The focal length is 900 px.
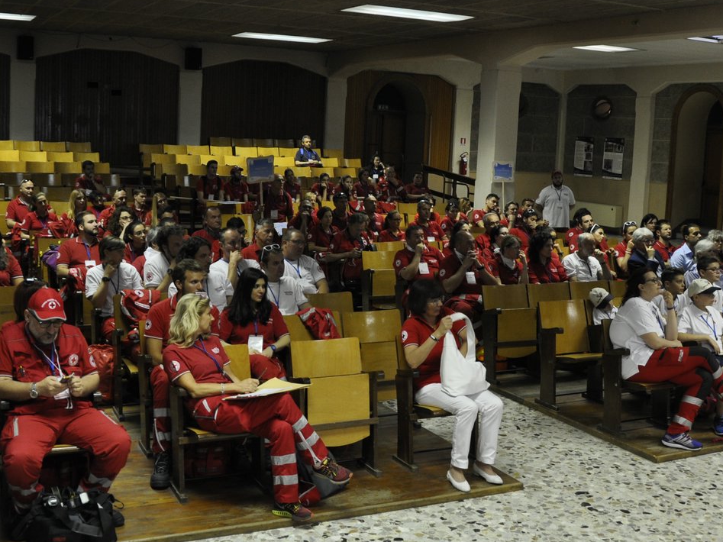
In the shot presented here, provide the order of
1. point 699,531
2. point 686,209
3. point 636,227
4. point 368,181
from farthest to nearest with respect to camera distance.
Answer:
point 686,209
point 368,181
point 636,227
point 699,531

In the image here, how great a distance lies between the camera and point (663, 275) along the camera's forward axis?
6.41 meters

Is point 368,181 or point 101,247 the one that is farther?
point 368,181

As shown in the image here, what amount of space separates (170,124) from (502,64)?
8493 mm

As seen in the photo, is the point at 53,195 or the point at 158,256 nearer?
the point at 158,256

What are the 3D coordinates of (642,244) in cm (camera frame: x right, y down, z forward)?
(277, -26, 876)

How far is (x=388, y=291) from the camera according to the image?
8571mm

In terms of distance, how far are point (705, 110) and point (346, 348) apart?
1579cm

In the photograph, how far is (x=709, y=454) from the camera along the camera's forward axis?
19.4 feet

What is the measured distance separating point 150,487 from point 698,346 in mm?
3702

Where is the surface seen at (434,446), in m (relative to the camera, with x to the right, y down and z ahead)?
(0.48, 1.13, 5.82)

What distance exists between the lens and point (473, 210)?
12995 millimetres

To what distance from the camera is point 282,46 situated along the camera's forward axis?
64.0ft

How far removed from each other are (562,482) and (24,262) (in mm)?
5891

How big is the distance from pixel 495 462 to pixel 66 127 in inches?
619

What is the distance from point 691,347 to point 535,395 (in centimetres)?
145

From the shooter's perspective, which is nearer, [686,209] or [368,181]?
[368,181]

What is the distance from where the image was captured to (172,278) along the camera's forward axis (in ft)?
18.2

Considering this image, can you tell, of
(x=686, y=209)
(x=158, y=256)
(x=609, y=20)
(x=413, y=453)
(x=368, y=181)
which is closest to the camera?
(x=413, y=453)

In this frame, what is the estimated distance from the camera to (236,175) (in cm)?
1344

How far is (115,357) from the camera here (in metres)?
6.11

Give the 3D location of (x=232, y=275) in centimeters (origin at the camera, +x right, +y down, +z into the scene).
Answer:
(-95, 4, 669)

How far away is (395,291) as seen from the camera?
8.46 meters
